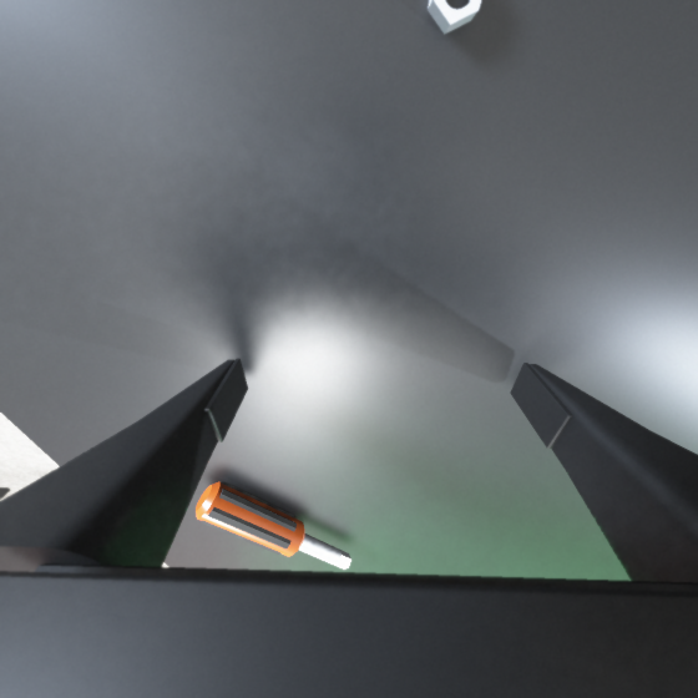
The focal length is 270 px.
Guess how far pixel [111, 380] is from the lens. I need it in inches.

4.7 inches

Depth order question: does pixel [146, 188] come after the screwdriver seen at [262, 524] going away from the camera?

no

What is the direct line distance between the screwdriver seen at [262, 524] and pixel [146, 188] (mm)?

166 millimetres

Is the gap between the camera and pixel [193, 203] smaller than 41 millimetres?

no

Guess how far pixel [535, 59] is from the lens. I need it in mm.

62 millimetres

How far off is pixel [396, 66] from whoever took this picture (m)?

0.064 metres

